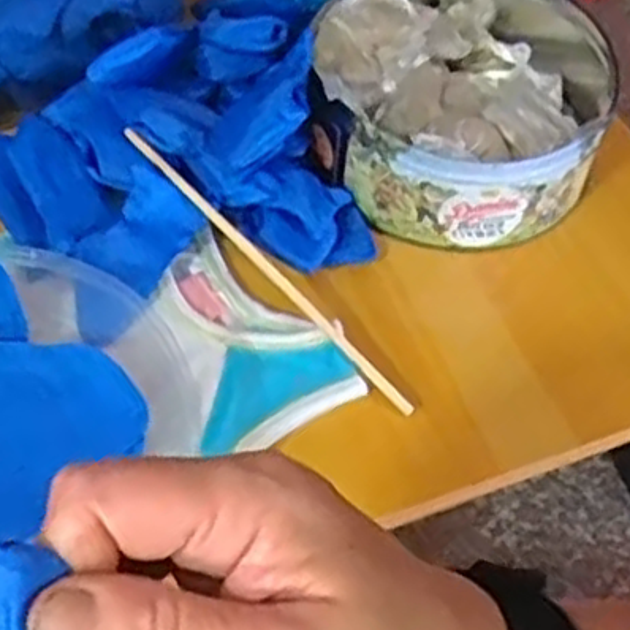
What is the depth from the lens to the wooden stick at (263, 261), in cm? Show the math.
Opposite edges: (131, 129), (413, 411)
Physical span across the view: about 22.2 cm
Apparent span = sqrt((413 - 131)^2 + (411 - 129)^2) = 399 px
Focal length: about 970 px
Depth = focal length * physical span / apparent span = 970 * 22.2 / 399 = 54.0 cm
